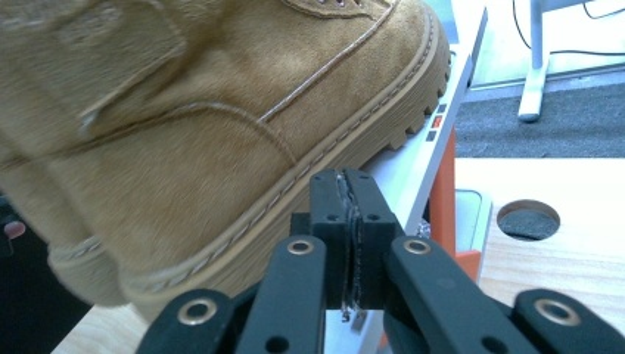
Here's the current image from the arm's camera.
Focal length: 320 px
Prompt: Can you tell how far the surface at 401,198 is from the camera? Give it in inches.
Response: 6.0 inches

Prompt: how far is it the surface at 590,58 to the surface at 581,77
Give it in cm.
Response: 13.4 centimeters

